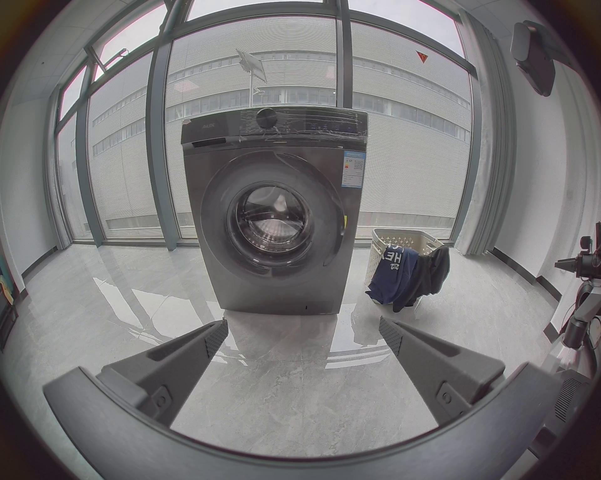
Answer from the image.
For this image, determine the depth of pixel (354, 183). Answer: 480 mm
Pixel (166, 143) is how far from the camera? Answer: 1002 mm
Depth check: is pixel (336, 332) in front of pixel (167, 235) from the camera's point of view? Answer yes or no. Answer: Yes
